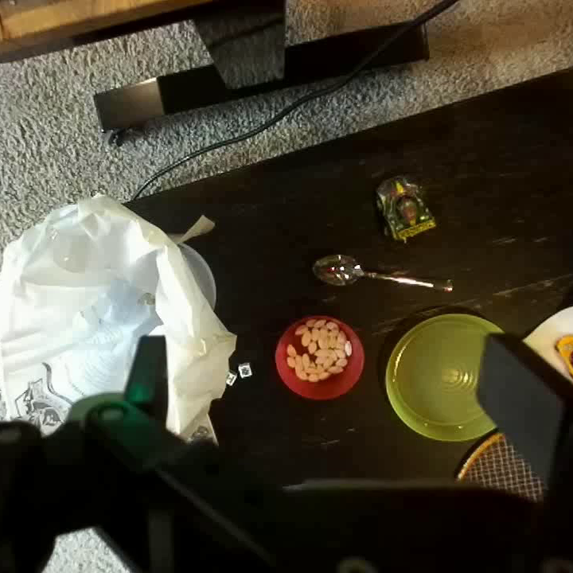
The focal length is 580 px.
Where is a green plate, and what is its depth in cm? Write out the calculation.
Location: (433, 367)
Endpoints: (437, 439), (446, 315)
Apparent span = sqrt((446 - 437)**2 + (439 - 315)**2) = 124 px
Real span ~ 18.0 cm
Distance from the camera = focal length * real span / apparent span = 580 * 18.0 / 124 = 84.2 cm
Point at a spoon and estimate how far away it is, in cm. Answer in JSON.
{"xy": [337, 269], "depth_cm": 82.0}
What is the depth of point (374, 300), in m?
0.830
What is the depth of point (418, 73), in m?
1.152
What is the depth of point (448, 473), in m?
0.860
